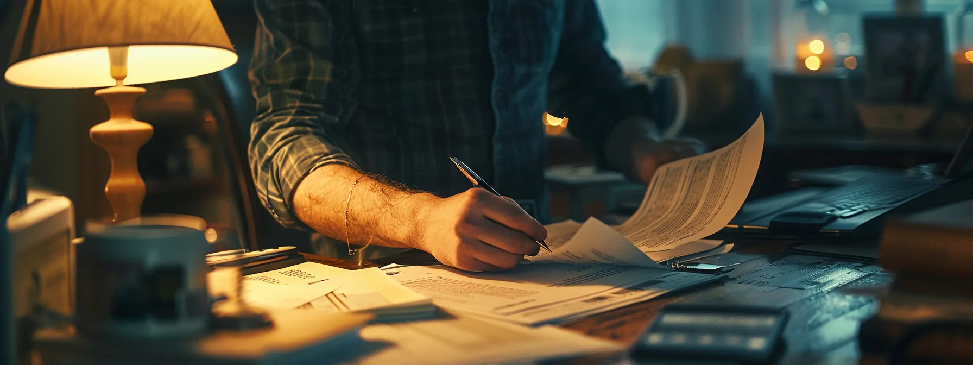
Prompt: the depth at the shirt cuff at (296, 173)?
Options: 10.8 feet | 5.0 feet
Response: 5.0 feet

Prompt: Estimate depth: the keyboard.
Options: 15.9 feet | 3.0 feet | 9.1 feet | 5.2 feet
Response: 5.2 feet

Prompt: i need the depth for pixel (523, 233)
Options: 4.3 feet | 2.4 feet | 7.6 feet | 13.6 feet
Response: 4.3 feet

